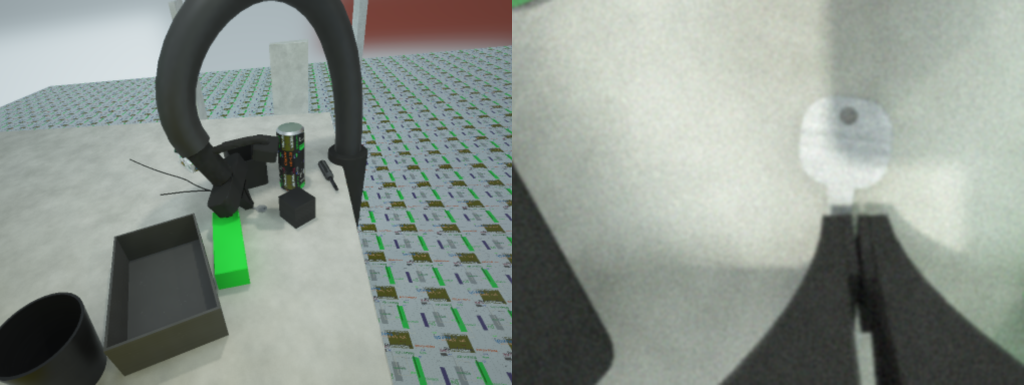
(1) What's the camera's distance to the key at (x=846, y=147)? A rough figure will do.
Solution: 5 inches
(2) Any idea how far point (x=953, y=189) is from point (x=854, y=164)? A rough figure will do.
Solution: 1 inch
(3) Point (x=854, y=164) is less than 11 inches from camera, true? Return a boolean.
Solution: true
(4) From this vantage point, how far off is point (x=731, y=114)? A rough figure will do.
Solution: 5 inches
